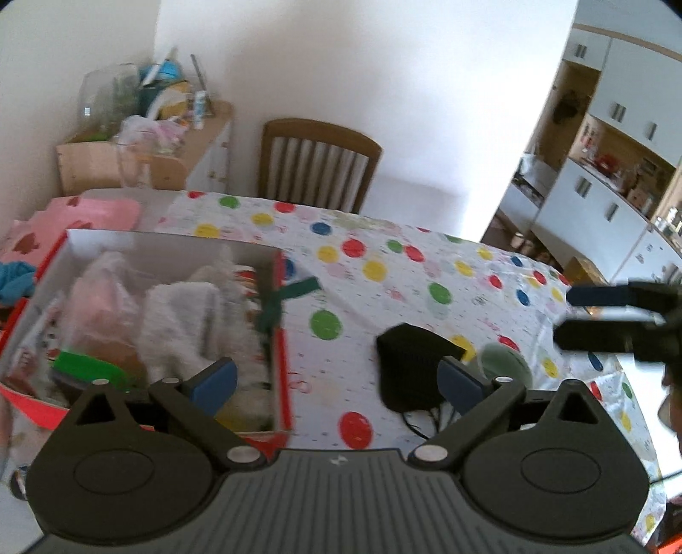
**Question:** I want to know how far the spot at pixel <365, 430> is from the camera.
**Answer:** 327 mm

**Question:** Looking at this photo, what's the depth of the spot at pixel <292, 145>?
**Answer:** 1138 mm

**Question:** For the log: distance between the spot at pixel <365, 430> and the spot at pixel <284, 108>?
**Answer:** 1113 mm

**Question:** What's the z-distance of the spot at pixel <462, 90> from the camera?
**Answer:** 1039 mm

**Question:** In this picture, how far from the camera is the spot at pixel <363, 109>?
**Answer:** 1085 mm

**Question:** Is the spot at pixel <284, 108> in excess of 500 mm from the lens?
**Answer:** yes

